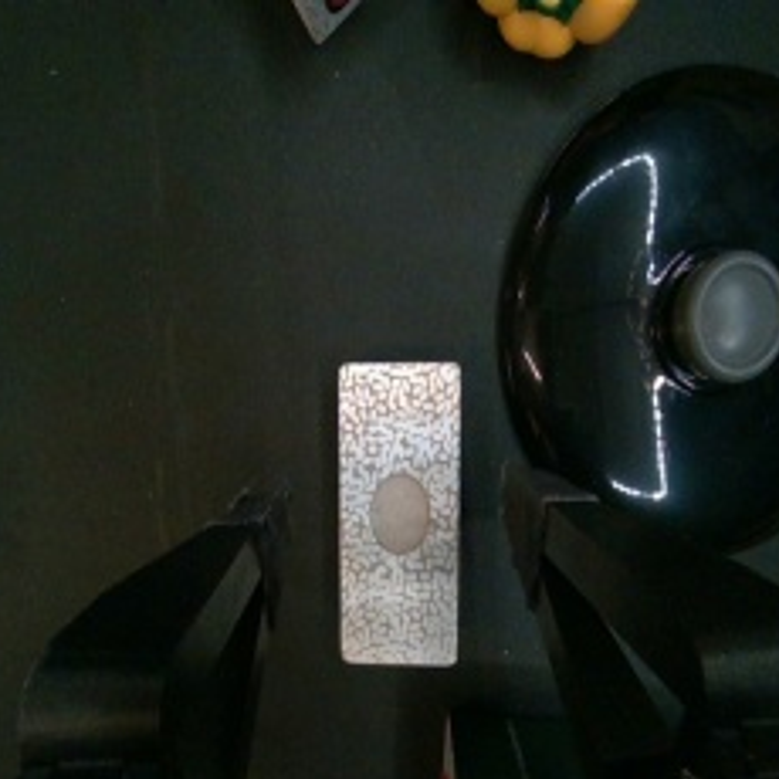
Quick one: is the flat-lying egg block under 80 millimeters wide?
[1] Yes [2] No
[1]
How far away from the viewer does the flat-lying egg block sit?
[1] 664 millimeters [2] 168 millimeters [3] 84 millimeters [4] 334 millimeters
[2]
